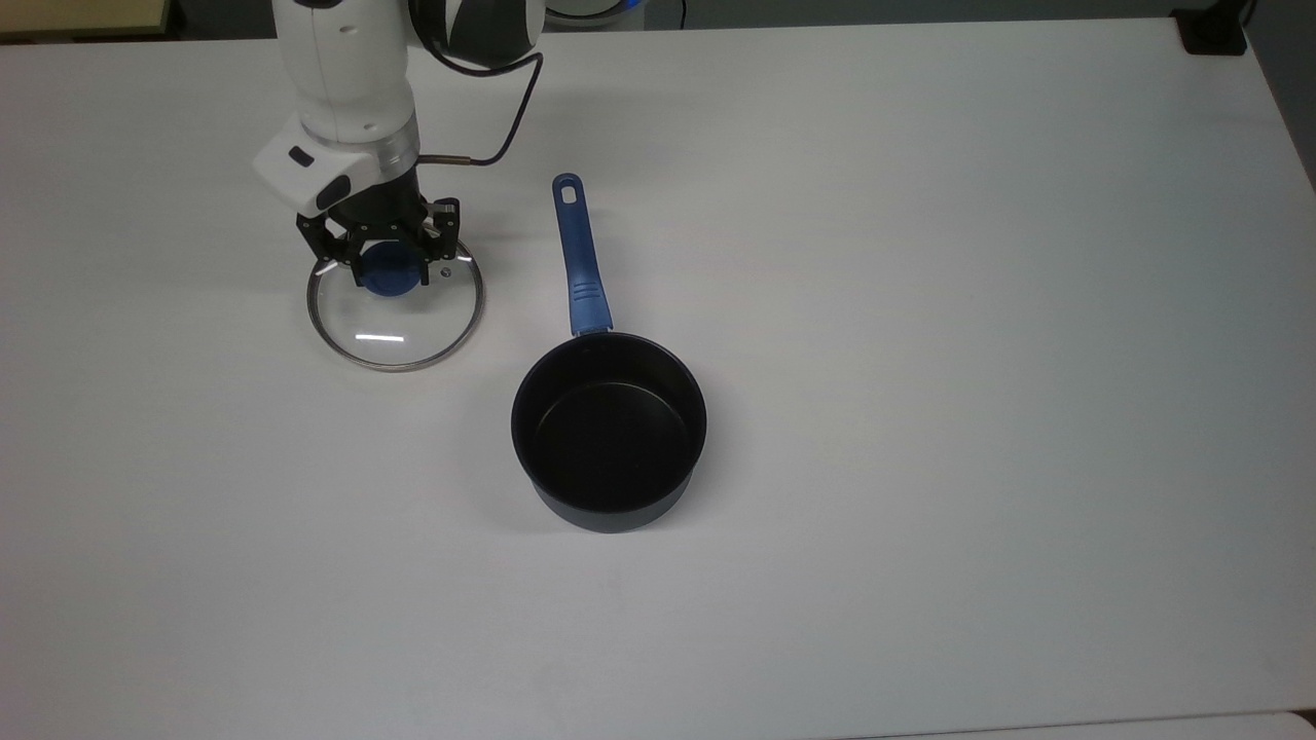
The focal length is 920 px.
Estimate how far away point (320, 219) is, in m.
0.817
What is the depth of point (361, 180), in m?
0.718
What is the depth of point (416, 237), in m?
0.850
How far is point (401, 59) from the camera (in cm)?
66.5
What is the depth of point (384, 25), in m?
0.627
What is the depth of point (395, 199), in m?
0.768
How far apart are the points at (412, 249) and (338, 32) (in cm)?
26.3
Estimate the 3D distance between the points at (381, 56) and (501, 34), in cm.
9.5
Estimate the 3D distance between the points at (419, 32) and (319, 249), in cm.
24.1
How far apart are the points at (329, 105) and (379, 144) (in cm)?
4.9
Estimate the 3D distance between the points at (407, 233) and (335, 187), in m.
0.131
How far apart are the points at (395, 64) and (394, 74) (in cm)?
0.8
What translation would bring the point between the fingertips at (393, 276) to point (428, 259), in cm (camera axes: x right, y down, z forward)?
4.4, -1.3, -3.6
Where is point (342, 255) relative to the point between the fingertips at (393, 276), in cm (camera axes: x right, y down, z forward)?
-3.1, -1.4, -5.6
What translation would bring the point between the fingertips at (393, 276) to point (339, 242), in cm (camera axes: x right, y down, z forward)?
-3.6, -2.8, -4.9
